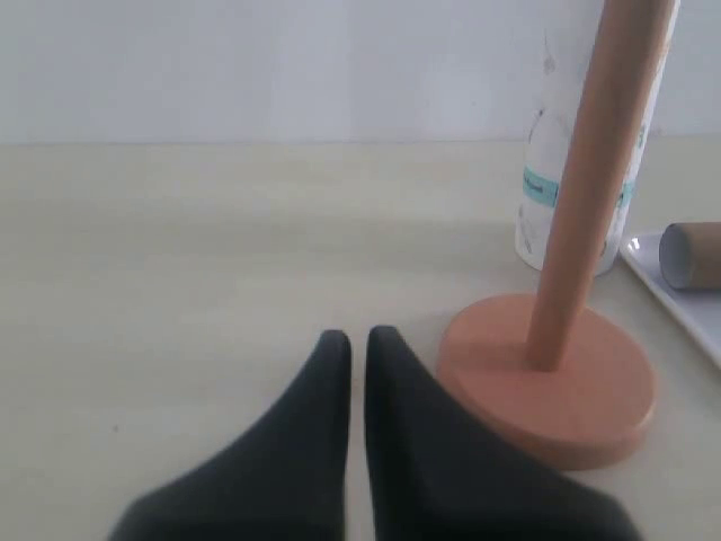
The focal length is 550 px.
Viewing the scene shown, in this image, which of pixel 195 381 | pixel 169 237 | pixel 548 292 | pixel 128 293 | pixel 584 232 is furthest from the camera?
pixel 169 237

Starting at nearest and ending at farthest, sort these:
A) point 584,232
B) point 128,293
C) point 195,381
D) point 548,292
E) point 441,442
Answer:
point 441,442, point 584,232, point 548,292, point 195,381, point 128,293

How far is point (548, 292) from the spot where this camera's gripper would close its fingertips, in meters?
0.20

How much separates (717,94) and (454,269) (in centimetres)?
43.0

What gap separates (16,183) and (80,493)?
42.8cm

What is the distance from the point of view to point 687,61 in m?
0.62

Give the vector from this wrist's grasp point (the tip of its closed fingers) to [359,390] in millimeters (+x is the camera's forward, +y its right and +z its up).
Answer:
(0, -1, 1)

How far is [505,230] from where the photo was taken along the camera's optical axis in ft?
1.67

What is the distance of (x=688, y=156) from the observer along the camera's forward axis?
24.93 inches

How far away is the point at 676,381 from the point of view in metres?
0.35

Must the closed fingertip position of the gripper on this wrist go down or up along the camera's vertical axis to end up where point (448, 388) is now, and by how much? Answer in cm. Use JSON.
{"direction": "down", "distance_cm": 5.3}

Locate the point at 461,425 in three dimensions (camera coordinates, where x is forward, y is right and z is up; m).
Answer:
(0.078, 0.014, -0.025)

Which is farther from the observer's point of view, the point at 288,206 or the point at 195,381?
the point at 288,206

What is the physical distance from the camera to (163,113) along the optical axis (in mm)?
662

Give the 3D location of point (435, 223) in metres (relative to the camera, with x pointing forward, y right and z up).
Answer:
(0.521, 0.072, 0.020)

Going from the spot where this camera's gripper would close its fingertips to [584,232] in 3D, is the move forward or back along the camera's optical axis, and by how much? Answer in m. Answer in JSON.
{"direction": "forward", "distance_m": 0.149}

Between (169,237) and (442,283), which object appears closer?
(442,283)

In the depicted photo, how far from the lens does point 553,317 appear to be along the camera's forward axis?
30.2 centimetres

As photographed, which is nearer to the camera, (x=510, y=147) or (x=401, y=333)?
(x=401, y=333)

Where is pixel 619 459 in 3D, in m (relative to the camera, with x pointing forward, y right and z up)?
(0.303, 0.141, -0.115)

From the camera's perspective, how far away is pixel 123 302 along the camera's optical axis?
1.401ft

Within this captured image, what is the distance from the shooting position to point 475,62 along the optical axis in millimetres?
626

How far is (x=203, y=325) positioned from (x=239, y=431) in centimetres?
10.2

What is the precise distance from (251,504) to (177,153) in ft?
2.15

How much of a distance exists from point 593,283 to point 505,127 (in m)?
0.29

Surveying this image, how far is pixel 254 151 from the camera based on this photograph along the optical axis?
2.187 ft

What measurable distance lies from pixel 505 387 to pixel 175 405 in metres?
0.20
